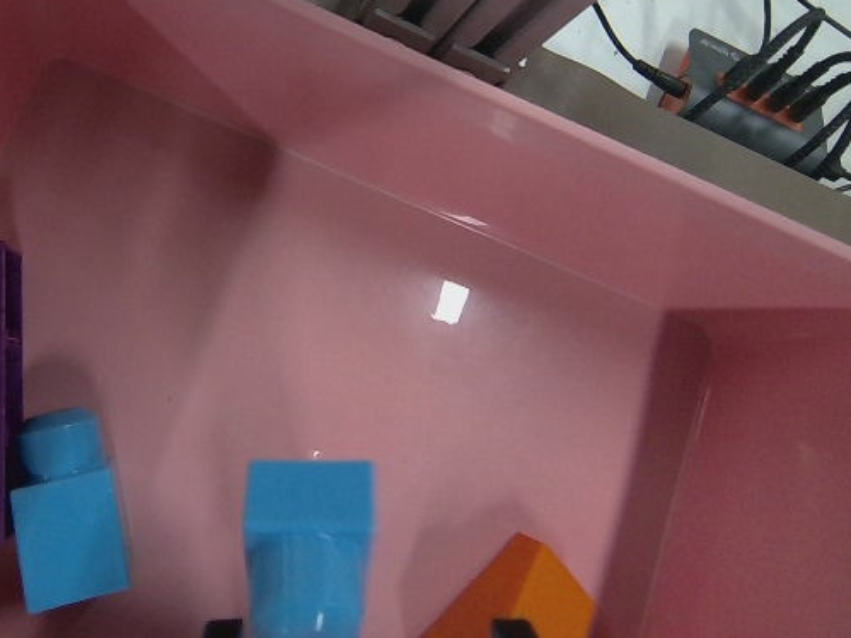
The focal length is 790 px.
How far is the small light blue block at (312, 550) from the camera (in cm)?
16.7
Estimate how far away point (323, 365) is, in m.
0.306
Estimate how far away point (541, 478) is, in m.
0.316
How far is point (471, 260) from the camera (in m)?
0.326
